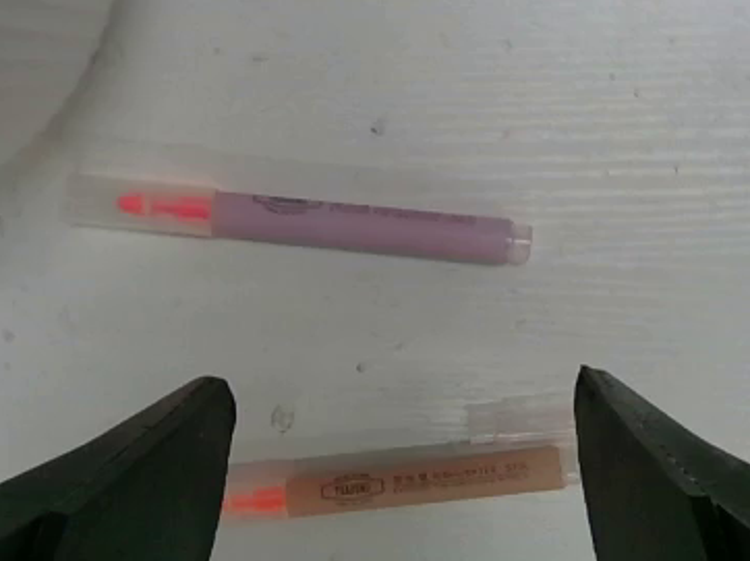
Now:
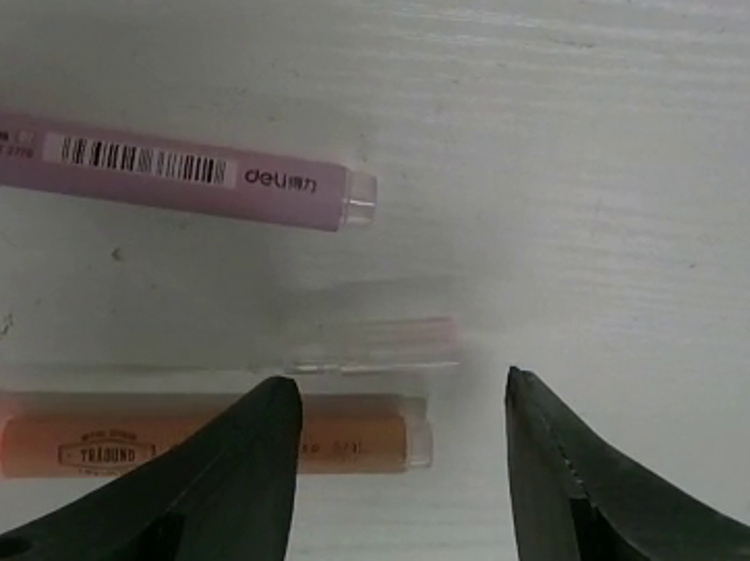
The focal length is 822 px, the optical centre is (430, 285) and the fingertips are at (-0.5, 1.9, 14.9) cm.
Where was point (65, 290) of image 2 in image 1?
[326, 391]
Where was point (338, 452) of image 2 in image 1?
[510, 471]
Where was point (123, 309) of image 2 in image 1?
[362, 400]
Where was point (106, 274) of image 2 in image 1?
[352, 382]
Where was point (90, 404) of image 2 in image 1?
[339, 462]
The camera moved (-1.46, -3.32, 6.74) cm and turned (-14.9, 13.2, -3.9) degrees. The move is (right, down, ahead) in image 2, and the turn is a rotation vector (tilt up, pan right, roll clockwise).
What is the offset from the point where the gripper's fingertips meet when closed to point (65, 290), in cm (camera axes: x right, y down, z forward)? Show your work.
In image 1: (326, 391)
Lens distortion: small
Without the rotation = (326, 391) rotated by (14.9, -13.2, 3.9) degrees = (123, 160)
Shift in y = 160 - 290 = -130 px
Pixels from centre = 160 - 285 = -125 px
Depth = (focal length × move down - pixels from centre × move ahead) / shift = (822 × (-3.32) - (-125) × 6.74) / (-130) = (-2729.04 - (-842.5)) / (-130) = -1886.54 / (-130) = 14.5 cm
Right of the camera = (x - centre x) × depth / focal length = (65 - 430) × 14.5 / 822 = -6.4 cm
Down from the camera = (y - centre y) × depth / focal length = (290 - 285) × 14.5 / 822 = 0.1 cm
Offset = (right, down, depth) - fingertips = (-6.4, 0.1, 14.5) - (-0.5, 1.9, 14.9) = (-5.9, -1.8, -0.4) cm
Between the fingers? no
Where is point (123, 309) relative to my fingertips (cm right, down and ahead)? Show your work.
In image 1: (362, 400)
Lens distortion: small
Without the rotation = (362, 400) rotated by (14.9, -13.2, 3.9) degrees = (163, 173)
Shift in y = 173 - 309 = -136 px
Pixels from centre = 173 - 285 = -112 px
Depth = (focal length × move down - pixels from centre × move ahead) / shift = (822 × (-3.32) - (-112) × 6.74) / (-136) = (-2729.04 - (-754.88)) / (-136) = -1974.16 / (-136) = 14.5 cm
Right of the camera = (x - centre x) × depth / focal length = (123 - 430) × 14.5 / 822 = -5.4 cm
Down from the camera = (y - centre y) × depth / focal length = (309 - 285) × 14.5 / 822 = 0.4 cm
Offset = (right, down, depth) - fingertips = (-5.4, 0.4, 14.5) - (-0.5, 1.9, 14.9) = (-4.9, -1.5, -0.4) cm
Between the fingers? maybe
